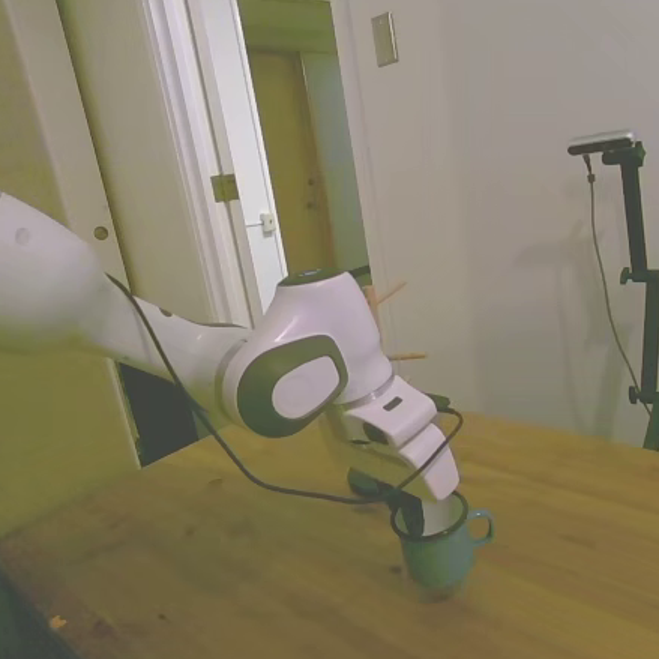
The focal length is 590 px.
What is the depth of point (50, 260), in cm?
40.1
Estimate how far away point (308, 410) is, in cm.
54.0
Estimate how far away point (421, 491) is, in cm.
61.4
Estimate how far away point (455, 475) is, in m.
0.607
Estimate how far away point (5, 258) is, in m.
0.380
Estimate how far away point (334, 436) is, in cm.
71.2
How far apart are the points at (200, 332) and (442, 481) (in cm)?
28.9
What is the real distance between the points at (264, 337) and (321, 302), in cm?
6.2
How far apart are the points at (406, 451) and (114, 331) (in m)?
0.292
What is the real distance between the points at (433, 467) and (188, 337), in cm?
27.8
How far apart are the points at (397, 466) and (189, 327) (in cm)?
25.7
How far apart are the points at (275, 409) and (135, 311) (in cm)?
16.3
